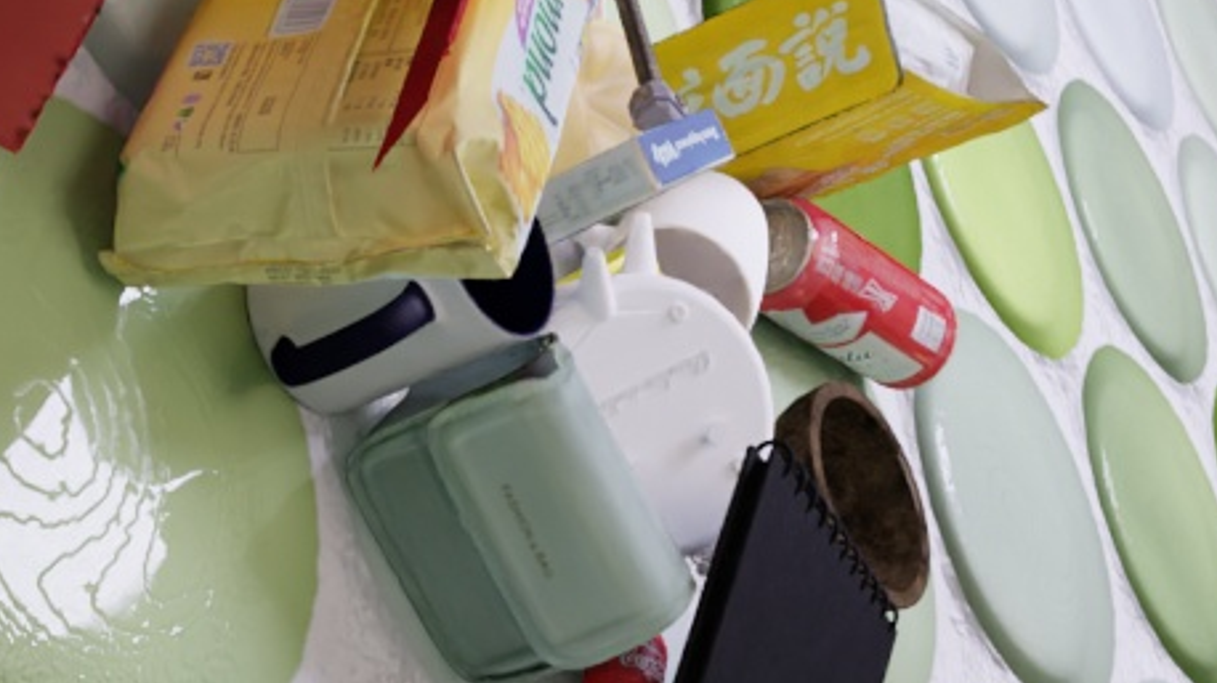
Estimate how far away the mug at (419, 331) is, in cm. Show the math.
Opposite edges: (261, 357), (556, 292)
Physical span: about 11.9 cm
Apparent span = sqrt((556 - 261)^2 + (357 - 292)^2) = 302 px
Focal length: about 2440 px
Distance from the camera = focal length * physical span / apparent span = 2440 * 11.9 / 302 = 96.1 cm
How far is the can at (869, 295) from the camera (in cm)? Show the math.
Opposite edges: (763, 208), (954, 338)
Physical span: about 13.1 cm
Apparent span = sqrt((954 - 763)^2 + (338 - 208)^2) = 231 px
Distance from the camera = focal length * physical span / apparent span = 2440 * 13.1 / 231 = 138.4 cm
